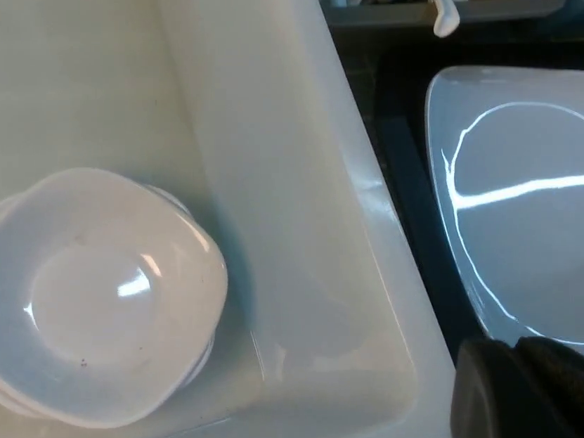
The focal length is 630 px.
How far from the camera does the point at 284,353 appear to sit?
35.8cm

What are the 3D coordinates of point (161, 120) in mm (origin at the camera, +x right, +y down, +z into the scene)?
(-84, -64, 407)

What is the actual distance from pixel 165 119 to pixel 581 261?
322 mm

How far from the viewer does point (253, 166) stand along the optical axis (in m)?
0.343

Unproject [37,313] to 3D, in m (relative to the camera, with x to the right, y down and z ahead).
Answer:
(-0.139, 0.052, 0.342)

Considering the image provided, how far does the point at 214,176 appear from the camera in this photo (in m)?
0.395

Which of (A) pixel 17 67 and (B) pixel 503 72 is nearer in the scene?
(A) pixel 17 67

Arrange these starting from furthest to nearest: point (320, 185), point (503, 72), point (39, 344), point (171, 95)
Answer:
1. point (503, 72)
2. point (171, 95)
3. point (39, 344)
4. point (320, 185)

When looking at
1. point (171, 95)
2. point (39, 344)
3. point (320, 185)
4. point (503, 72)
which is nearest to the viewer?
point (320, 185)

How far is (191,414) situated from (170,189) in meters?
0.136

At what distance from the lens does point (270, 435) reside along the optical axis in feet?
1.054

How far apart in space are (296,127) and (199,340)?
0.465 feet

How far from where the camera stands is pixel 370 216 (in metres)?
0.271

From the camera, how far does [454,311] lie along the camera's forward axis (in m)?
0.403

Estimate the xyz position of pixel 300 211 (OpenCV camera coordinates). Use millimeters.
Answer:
(4, -3, 311)

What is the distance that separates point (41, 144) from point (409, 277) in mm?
236

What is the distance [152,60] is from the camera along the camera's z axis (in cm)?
41.8

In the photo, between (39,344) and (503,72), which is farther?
(503,72)

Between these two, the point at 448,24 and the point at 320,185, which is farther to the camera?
the point at 448,24

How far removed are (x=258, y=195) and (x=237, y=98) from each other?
0.054 metres

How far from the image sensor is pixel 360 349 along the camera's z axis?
28.7cm

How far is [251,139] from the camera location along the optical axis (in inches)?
13.38

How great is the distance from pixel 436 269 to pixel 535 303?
96mm
